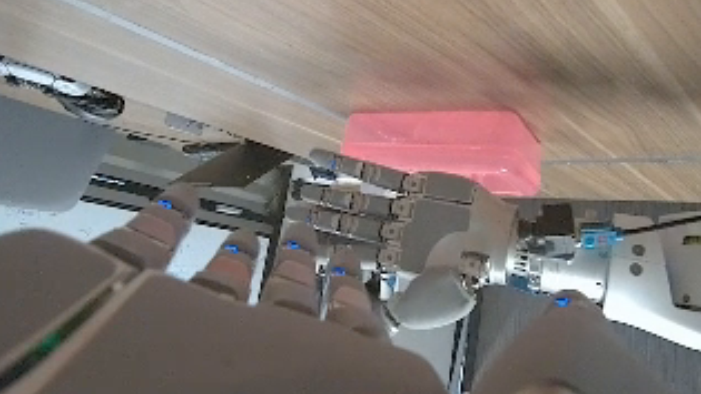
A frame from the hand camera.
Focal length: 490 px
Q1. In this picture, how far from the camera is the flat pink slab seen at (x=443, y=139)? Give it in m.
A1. 0.490

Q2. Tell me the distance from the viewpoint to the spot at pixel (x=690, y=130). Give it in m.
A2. 0.419

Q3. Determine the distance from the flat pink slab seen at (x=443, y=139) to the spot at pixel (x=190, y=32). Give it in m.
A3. 0.250

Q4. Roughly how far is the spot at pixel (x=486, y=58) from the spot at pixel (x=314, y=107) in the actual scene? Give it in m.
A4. 0.249

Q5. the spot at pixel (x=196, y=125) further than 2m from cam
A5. Nope

